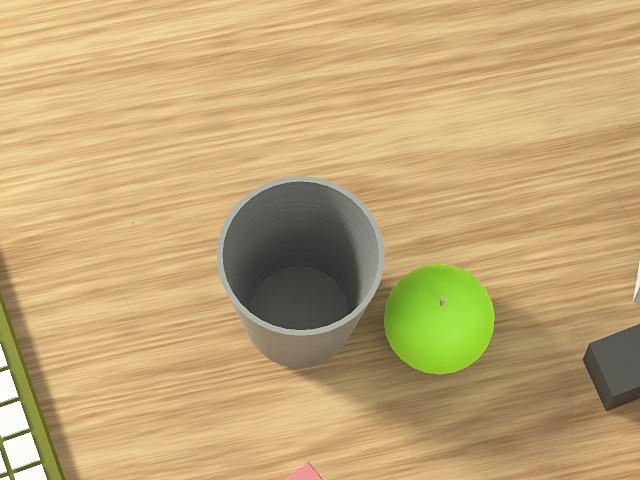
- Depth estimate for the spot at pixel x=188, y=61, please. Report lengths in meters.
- 1.50 meters
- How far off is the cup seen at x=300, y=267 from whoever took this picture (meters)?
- 1.46 meters
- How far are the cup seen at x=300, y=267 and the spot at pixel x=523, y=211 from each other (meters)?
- 0.13 meters
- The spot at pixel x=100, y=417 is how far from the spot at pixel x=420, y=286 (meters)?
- 0.19 meters
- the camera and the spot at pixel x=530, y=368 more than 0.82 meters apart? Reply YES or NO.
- YES
